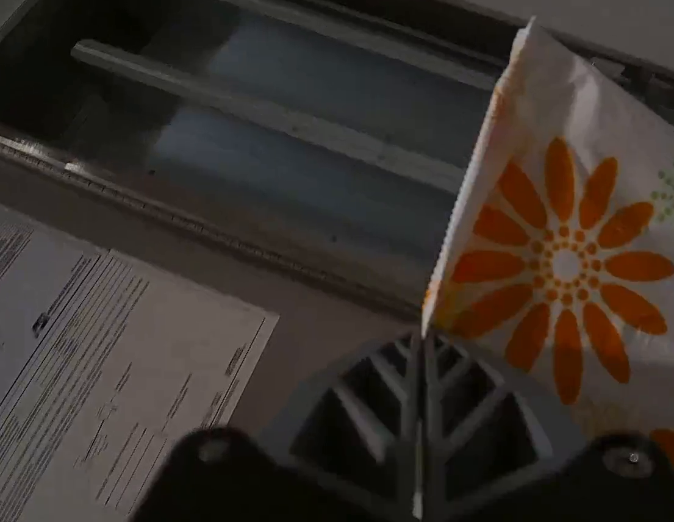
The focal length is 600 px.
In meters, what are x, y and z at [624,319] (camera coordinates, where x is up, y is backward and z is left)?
(-0.014, -0.127, -0.064)

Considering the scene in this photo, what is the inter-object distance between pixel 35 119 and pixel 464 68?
16.35 inches

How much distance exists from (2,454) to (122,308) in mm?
117

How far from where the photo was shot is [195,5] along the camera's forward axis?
589 millimetres

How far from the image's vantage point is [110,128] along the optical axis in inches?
23.39

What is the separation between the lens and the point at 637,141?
12.5cm

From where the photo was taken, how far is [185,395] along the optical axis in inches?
15.63

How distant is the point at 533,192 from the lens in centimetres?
12.6

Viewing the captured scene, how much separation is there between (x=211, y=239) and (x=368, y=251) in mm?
150

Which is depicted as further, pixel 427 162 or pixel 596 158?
pixel 427 162

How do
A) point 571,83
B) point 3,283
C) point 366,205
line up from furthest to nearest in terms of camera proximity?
1. point 366,205
2. point 3,283
3. point 571,83

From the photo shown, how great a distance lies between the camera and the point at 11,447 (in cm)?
37.7

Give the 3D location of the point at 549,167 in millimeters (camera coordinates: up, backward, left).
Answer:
(20, -125, -47)

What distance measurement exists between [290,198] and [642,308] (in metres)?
0.46

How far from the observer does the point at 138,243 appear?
44.9cm

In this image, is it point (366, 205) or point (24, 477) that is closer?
point (24, 477)

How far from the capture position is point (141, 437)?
15.09 inches

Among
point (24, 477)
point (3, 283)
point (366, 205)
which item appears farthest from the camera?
point (366, 205)

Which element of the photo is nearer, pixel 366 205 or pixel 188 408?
pixel 188 408

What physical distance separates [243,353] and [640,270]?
31.9 cm

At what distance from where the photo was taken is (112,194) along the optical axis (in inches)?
17.94

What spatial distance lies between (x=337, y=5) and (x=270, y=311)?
1.017 ft

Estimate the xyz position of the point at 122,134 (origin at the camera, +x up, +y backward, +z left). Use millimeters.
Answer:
(121, -592, 215)
